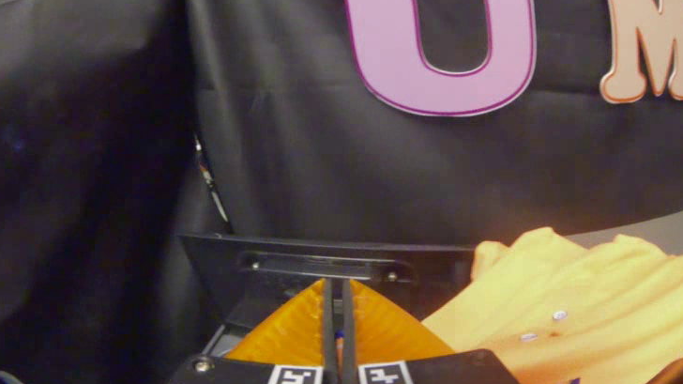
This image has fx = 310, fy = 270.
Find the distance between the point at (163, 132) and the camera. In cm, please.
Close to 40cm.

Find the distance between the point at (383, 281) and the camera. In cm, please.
Close to 31cm.

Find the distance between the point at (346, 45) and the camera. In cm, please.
Close to 43cm.

